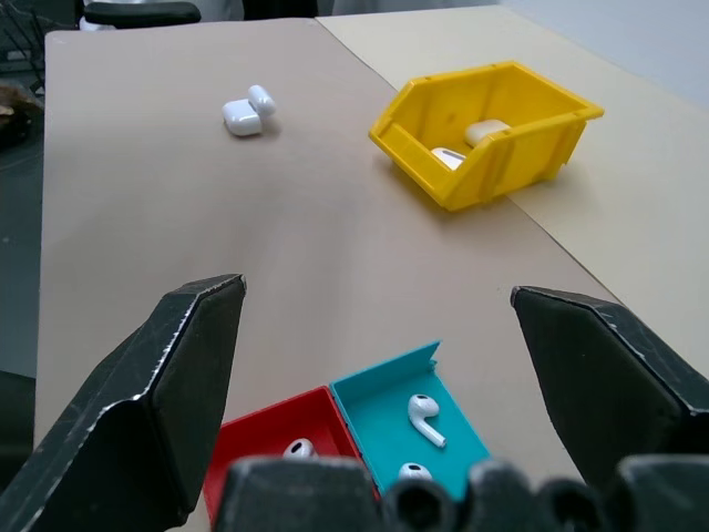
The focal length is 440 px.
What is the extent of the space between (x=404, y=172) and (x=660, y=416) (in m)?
0.398

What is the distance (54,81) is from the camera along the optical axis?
53.5 centimetres

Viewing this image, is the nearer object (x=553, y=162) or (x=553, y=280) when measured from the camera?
(x=553, y=280)

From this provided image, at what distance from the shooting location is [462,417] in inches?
9.99

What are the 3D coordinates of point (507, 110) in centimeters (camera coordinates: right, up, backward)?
(17.4, 17.1, -48.0)

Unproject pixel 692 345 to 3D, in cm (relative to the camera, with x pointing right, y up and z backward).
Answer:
(24.3, -5.6, -30.9)

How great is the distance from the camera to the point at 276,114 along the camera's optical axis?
509 millimetres

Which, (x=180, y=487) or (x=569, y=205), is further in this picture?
(x=569, y=205)

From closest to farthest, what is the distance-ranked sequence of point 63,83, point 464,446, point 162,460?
1. point 162,460
2. point 464,446
3. point 63,83

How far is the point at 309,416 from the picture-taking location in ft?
0.781

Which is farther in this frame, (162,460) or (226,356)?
(226,356)

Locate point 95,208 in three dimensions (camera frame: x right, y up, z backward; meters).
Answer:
(-0.218, 0.049, -0.376)

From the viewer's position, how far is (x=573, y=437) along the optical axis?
7.8 centimetres

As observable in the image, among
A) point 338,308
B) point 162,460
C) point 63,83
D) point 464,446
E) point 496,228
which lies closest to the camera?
point 162,460

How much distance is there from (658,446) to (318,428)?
20.0 centimetres

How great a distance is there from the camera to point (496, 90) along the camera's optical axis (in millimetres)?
479

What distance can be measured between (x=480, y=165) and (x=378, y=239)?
0.106 m

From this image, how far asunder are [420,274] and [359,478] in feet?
0.981

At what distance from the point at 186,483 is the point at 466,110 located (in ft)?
1.570

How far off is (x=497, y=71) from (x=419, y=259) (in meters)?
0.253

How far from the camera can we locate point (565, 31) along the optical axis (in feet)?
2.403

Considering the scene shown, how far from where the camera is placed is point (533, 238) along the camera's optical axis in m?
0.381

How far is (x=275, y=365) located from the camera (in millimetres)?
276
